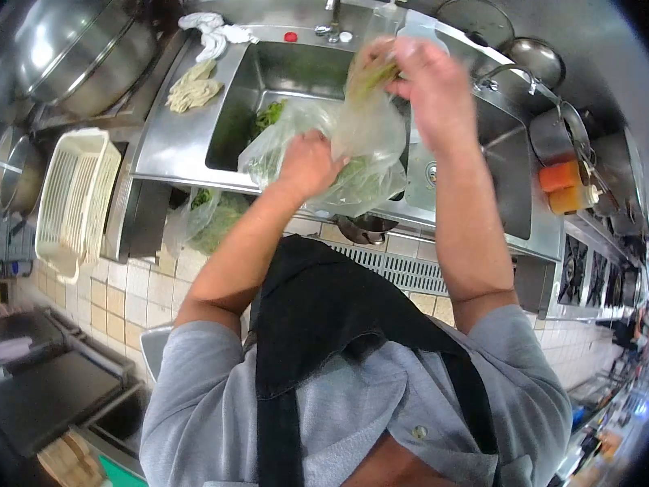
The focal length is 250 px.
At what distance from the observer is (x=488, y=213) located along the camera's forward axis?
0.235m

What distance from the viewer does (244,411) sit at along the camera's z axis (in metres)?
0.156

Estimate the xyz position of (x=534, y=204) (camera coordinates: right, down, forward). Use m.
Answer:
(0.736, -0.137, 0.636)

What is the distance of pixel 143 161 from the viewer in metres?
0.533

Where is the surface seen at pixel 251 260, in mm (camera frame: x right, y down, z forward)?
(-96, 23, 318)

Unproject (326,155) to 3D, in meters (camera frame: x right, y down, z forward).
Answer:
(0.004, -0.137, 0.371)

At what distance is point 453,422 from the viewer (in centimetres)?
13.4

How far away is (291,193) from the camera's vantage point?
13.65 inches

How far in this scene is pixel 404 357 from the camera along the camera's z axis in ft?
0.659

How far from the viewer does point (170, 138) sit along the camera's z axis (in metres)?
0.541

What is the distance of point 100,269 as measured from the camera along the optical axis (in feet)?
3.996

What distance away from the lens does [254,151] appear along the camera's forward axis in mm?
493
